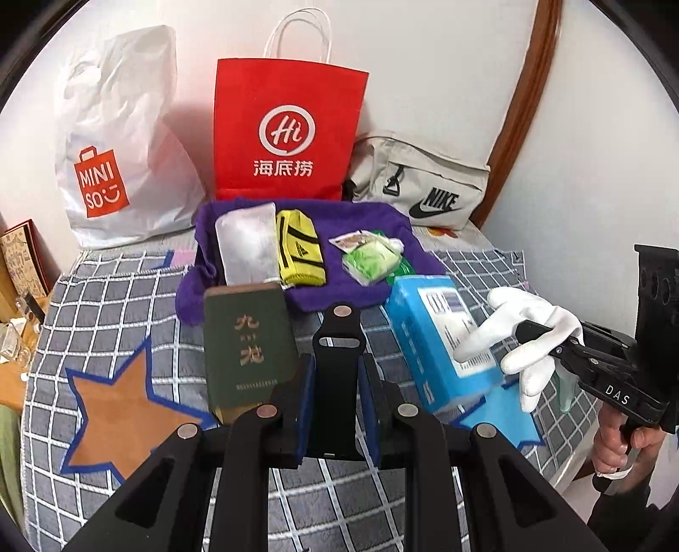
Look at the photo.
The point at [339, 156] is how far from the camera in centimetres? A rough figure will do. Answer in JSON.
Answer: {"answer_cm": 39}
distance from camera to the point at [190, 179] in centimetres? A rough figure will do. Answer in JSON.
Answer: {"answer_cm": 33}
Estimate the distance from the camera to the point at [173, 295]. Report lengths in centimetres. A rough figure will do. Answer in JSON.
Answer: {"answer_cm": 28}
From this vantage point, how far off is the point at [322, 139] in centimetres? A rough figure will do. Answer in JSON.
Answer: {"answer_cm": 36}
What is the distance between the point at [351, 473] and the point at [190, 179], measured point to point in centimetres? A rough figure will do. Answer in JSON.
Answer: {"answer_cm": 44}
Am I right that the point at [398, 353] is closer to the camera than the point at [351, 473], or not? Answer in JSON.
Answer: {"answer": false}
